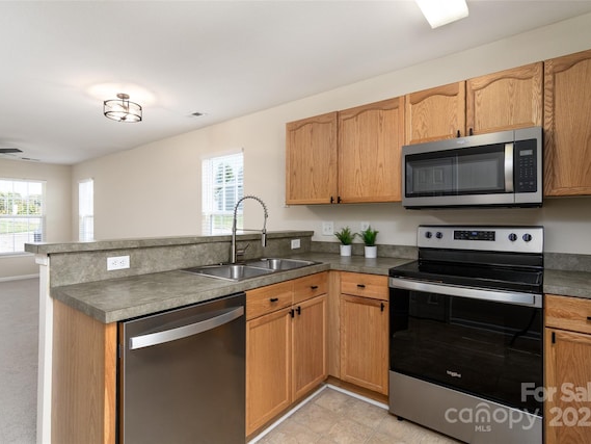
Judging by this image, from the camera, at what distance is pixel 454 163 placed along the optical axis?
2000 millimetres

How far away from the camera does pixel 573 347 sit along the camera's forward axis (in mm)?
1481

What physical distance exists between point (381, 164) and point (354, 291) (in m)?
0.97

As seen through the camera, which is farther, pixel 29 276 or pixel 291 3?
pixel 29 276

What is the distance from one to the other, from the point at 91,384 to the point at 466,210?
97.1 inches

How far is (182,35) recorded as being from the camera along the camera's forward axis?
215 cm

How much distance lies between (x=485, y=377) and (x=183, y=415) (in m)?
1.57

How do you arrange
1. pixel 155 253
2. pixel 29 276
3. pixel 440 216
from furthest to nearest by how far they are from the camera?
pixel 29 276, pixel 440 216, pixel 155 253

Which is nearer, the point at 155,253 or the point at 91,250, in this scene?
the point at 91,250

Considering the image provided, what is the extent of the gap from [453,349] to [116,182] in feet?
20.2

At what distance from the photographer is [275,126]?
352 cm

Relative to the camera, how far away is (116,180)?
19.3 feet

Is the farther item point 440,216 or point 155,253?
point 440,216

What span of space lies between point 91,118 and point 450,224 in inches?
167

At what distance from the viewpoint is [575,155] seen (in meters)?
1.69

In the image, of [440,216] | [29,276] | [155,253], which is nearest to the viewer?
[155,253]

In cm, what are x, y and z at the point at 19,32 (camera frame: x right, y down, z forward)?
(-188, -129, 210)

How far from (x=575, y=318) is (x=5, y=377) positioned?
3928 millimetres

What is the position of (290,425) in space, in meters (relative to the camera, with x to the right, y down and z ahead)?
(-0.03, 1.29, 1.95)

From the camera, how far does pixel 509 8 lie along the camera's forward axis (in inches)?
73.8

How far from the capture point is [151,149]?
5168 mm

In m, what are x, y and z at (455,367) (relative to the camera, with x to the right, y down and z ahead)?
(0.93, 0.84, 1.78)

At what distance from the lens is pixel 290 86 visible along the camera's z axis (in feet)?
9.82
